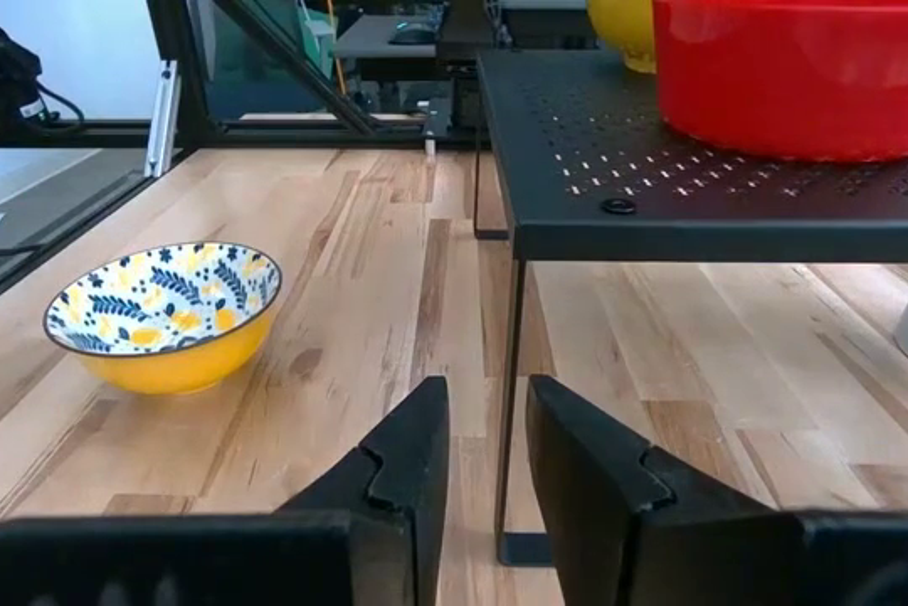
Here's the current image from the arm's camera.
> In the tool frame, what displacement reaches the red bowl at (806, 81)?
right by 0.108m, up by 0.062m and forward by 0.093m
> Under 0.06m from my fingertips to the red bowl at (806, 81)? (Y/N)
N
